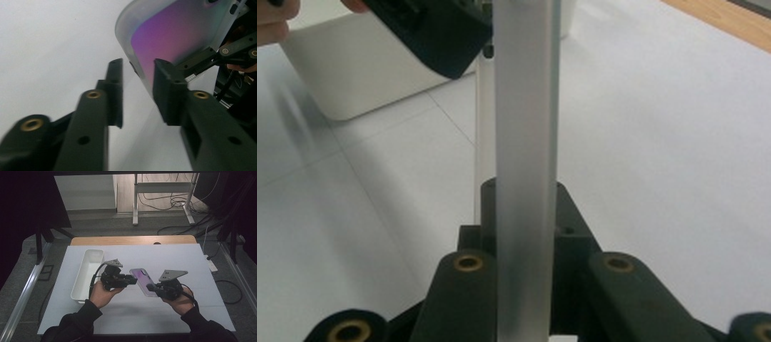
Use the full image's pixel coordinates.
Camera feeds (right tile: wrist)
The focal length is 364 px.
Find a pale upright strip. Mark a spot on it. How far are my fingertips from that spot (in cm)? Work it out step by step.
Where the fingertips would meet: pixel (515, 209), depth ≈ 11.2 cm
Pale upright strip: pixel (526, 156), depth ≈ 6.9 cm
Forward = object depth − fingertip depth = 6.9 − 11.2 = -4.3 cm
Right of the fingertips ≈ -0.1 cm
Down from the fingertips ≈ -1.3 cm
Total distance = √(forward² + right² + down²) = √((-4.3)² + (-0.1)² + (-1.3)²) = 4.5 cm
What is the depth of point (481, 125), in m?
0.279
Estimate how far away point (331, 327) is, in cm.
5.8
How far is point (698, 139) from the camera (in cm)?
29.1
